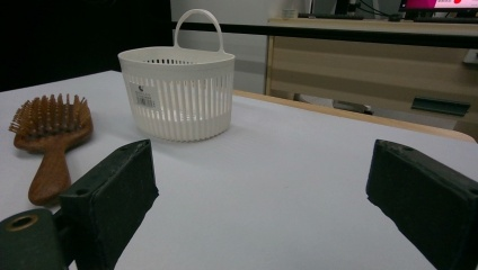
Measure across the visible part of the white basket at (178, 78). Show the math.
True size ≈ 13.8 cm
Opposite edges: (127, 91), (233, 66)
Size in pixels = sqrt((233 - 127)^2 + (91 - 66)^2) = 109 px
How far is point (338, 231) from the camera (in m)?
0.193
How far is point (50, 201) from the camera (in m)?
0.211
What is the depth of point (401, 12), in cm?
136.5
